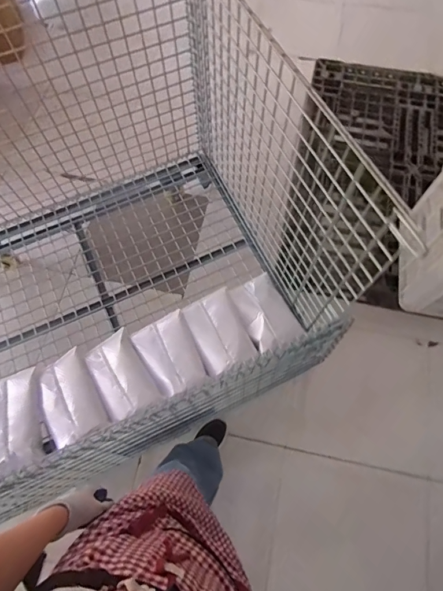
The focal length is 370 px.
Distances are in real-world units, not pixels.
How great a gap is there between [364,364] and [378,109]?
116.6cm

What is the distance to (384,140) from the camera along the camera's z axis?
5.391 ft

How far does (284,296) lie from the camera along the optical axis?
4.295 ft

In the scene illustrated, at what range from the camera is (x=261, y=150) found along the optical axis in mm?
1022

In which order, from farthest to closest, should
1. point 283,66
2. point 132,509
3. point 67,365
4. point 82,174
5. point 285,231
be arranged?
point 82,174 → point 67,365 → point 285,231 → point 283,66 → point 132,509

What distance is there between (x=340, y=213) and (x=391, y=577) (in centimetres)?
125.0

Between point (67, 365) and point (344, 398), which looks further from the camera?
point (344, 398)

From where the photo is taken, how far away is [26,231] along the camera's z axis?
4.852 feet

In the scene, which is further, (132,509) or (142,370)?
(142,370)

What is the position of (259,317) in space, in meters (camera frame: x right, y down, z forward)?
(0.131, 0.076, 1.254)

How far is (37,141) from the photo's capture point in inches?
48.72

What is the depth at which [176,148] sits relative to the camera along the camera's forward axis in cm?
150.2

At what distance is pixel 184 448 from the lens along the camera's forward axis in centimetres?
116.8

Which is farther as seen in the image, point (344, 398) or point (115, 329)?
point (344, 398)

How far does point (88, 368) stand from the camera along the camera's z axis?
1.25 m

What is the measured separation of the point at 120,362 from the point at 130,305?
0.22 m

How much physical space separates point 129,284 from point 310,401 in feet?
2.90

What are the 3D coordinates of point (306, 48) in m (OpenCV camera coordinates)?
(0.498, -1.439, 2.143)

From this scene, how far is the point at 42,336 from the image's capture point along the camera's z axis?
1.33 metres

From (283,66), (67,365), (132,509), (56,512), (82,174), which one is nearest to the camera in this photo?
(56,512)

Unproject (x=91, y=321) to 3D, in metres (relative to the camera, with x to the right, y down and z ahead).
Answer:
(-0.473, 0.093, 1.332)

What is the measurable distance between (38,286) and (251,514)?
3.675 ft

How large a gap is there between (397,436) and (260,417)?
526mm
